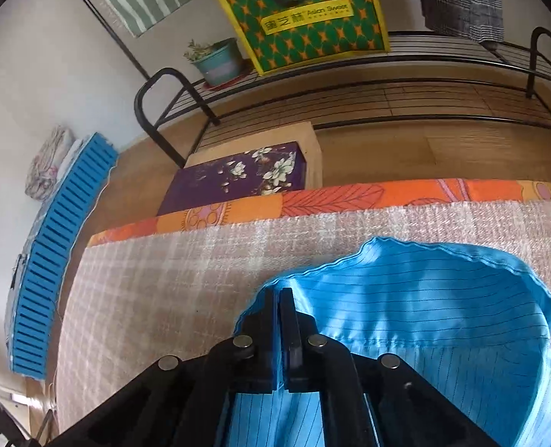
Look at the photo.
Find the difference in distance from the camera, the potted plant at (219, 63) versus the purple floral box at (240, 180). by 10.4cm
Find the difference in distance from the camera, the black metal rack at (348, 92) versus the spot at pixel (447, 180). by 59.0cm
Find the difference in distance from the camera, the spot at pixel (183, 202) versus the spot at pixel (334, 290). by 35.6cm
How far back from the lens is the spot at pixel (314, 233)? It's about 15.8cm away.
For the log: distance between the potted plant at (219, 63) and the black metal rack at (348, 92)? Somewhere around 45.6cm.
